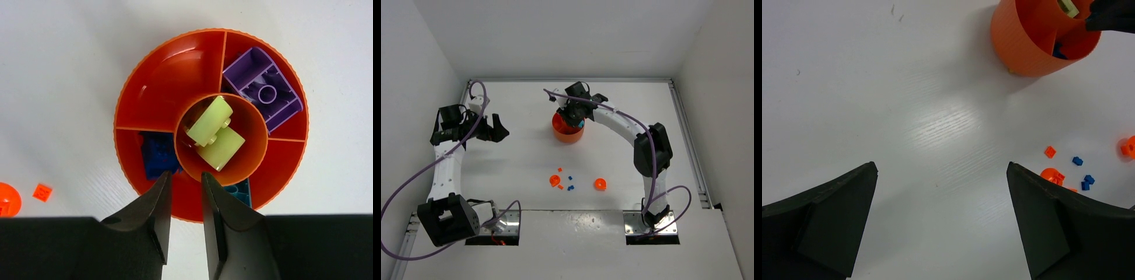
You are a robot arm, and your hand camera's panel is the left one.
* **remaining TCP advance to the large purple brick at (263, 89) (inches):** 2.2
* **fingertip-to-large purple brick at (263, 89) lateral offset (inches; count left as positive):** -2.2
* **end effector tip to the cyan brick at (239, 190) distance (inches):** 2.3
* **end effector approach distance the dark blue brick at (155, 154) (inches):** 1.9
